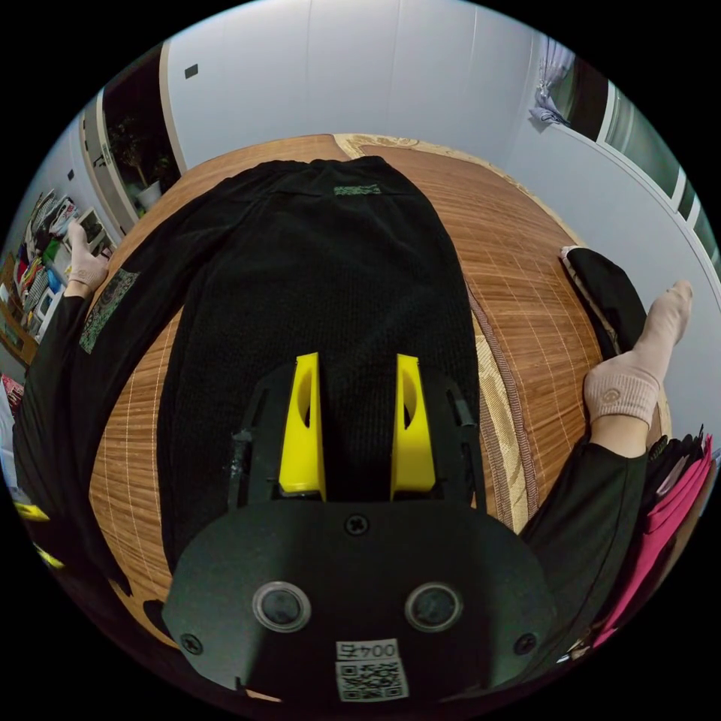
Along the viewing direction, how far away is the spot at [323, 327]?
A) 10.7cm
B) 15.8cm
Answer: B
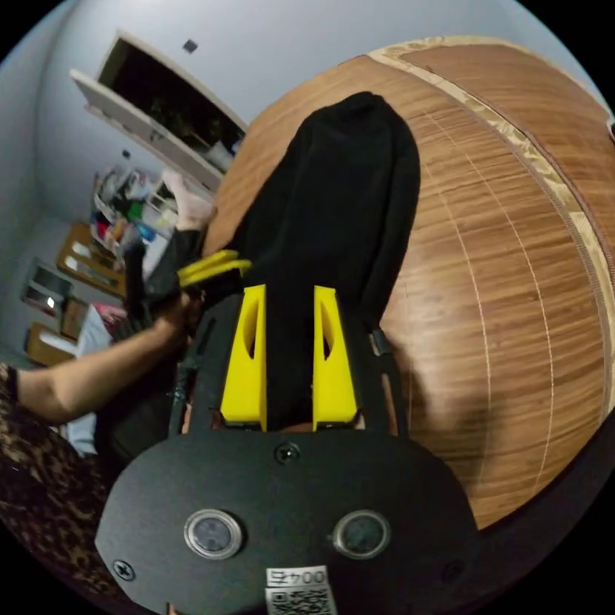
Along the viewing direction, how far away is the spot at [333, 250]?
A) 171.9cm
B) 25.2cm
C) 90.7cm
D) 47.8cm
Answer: B
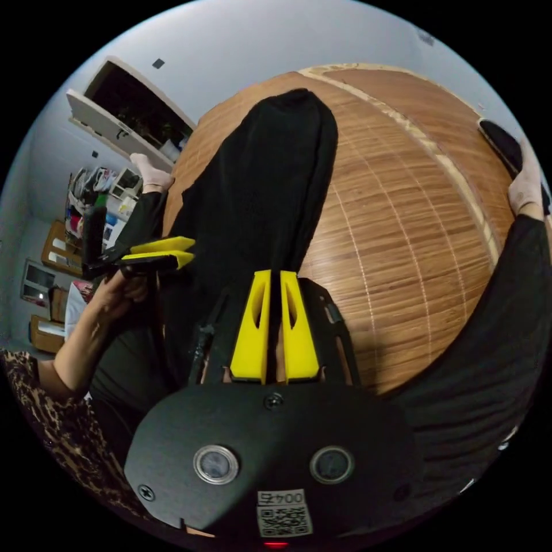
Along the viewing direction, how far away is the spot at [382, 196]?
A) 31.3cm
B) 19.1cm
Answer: B
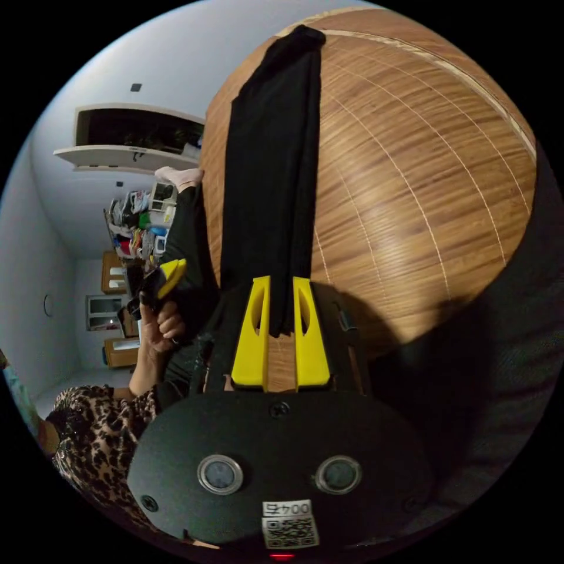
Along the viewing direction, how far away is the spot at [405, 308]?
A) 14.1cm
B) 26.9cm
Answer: A
